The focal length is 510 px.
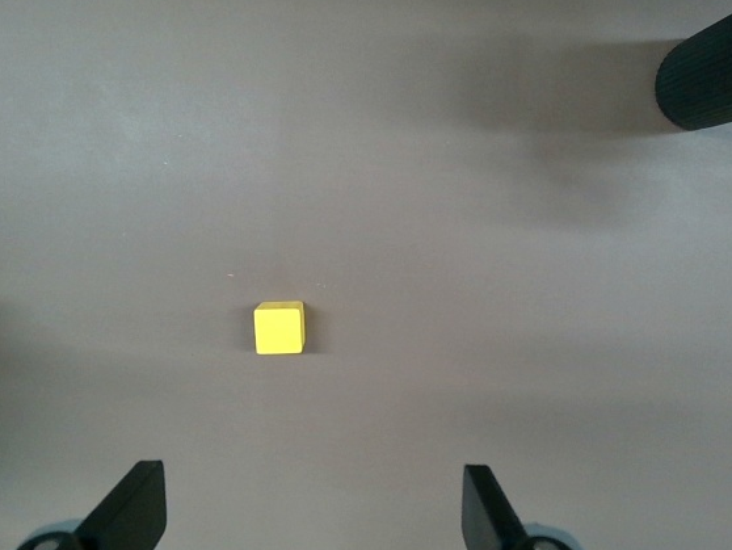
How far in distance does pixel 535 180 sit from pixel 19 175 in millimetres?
587

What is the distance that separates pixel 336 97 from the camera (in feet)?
1.840

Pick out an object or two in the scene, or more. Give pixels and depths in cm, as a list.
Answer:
- block [280,327]: 53.4 cm

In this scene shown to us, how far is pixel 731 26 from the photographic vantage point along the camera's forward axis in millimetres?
434

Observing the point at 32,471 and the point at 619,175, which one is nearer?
the point at 619,175

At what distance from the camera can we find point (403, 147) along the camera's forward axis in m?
0.567

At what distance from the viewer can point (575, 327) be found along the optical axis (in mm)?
591

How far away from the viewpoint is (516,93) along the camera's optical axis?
0.560 m

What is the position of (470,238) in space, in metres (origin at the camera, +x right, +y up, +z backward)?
(0.117, 0.041, -0.579)

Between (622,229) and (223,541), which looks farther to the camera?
(223,541)

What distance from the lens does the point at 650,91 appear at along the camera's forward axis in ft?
1.833

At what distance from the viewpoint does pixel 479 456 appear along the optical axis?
610mm

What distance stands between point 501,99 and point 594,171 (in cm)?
13.1

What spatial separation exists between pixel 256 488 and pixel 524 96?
0.556 m

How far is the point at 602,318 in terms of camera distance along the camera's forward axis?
590mm

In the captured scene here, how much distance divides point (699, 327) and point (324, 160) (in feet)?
1.548

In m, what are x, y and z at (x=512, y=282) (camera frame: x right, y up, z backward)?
(0.167, -0.009, -0.585)

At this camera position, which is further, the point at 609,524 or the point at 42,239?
the point at 609,524
